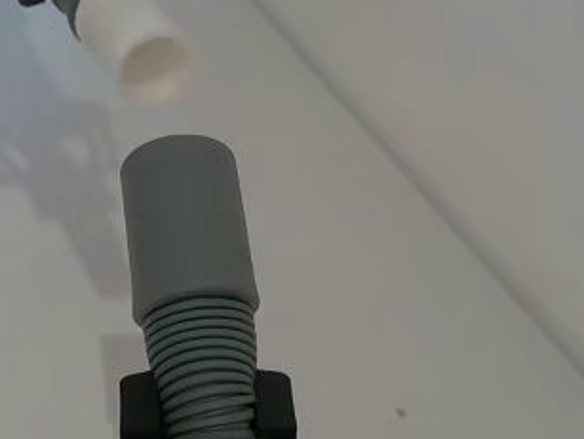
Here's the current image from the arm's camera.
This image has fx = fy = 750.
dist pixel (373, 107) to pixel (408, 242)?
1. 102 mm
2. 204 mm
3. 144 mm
3. 144 mm
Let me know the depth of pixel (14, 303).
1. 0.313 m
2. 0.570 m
1. 0.313 m
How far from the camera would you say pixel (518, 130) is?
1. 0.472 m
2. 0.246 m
1. 0.472 m
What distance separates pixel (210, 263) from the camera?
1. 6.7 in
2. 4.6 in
1. 6.7 in
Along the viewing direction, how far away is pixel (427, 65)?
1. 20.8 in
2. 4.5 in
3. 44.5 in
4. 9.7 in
1. 20.8 in
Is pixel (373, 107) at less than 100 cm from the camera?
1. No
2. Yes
2. Yes
